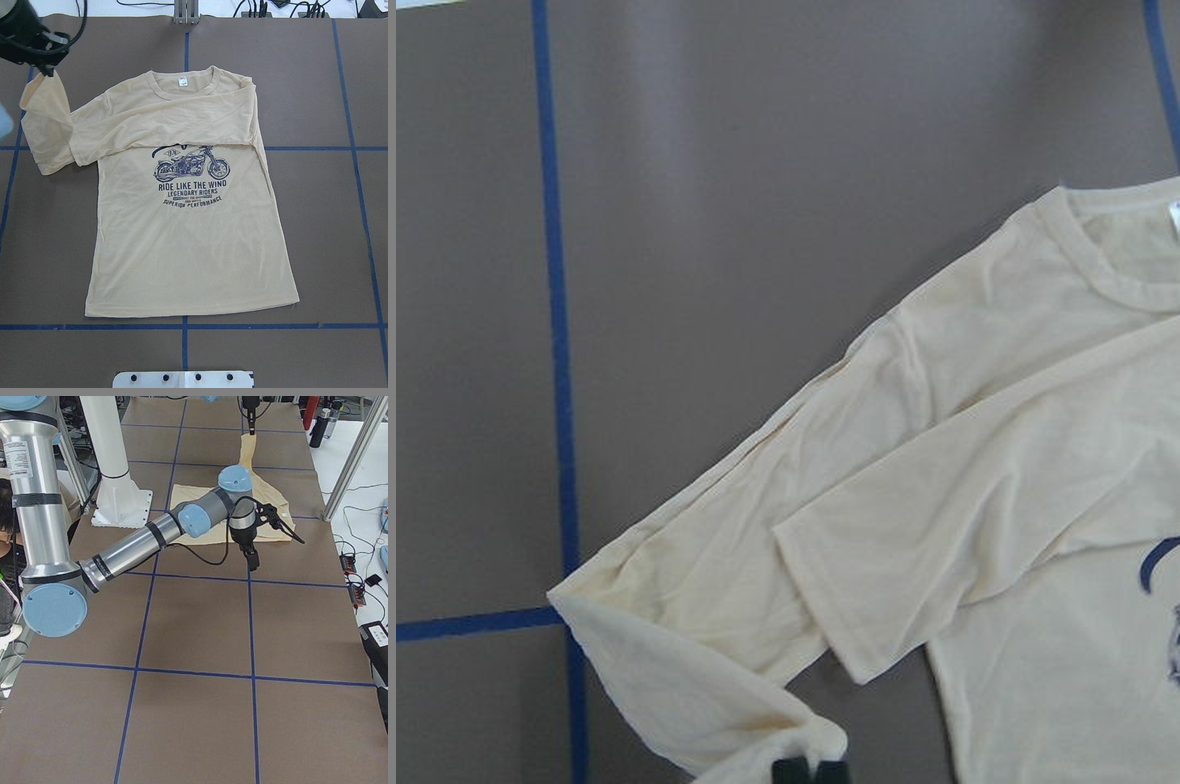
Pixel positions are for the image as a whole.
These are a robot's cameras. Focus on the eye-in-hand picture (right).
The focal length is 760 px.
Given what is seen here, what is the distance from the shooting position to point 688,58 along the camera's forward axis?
0.493m

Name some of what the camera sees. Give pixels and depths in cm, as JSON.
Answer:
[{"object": "sleeve", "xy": [724, 554], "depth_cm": 42.9}]

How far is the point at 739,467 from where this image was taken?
1.438 ft

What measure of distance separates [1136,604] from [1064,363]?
0.140 meters

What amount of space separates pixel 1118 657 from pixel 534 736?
322 millimetres

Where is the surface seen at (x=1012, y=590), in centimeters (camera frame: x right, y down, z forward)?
(12.6, 11.1, 43.0)

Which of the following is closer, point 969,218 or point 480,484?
point 480,484

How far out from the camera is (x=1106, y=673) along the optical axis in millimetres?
418

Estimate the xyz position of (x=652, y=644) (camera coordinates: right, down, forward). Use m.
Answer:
(-0.058, 0.108, 0.323)

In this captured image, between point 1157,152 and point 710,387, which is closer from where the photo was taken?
point 710,387

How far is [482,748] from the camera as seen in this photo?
1.332ft

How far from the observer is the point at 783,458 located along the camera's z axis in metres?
0.440

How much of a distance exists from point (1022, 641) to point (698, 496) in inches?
7.73

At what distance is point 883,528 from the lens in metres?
0.434

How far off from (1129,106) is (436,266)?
448 mm

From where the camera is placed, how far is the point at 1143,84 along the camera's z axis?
495 mm

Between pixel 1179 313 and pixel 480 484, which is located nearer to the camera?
pixel 480 484

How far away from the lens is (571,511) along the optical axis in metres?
0.433
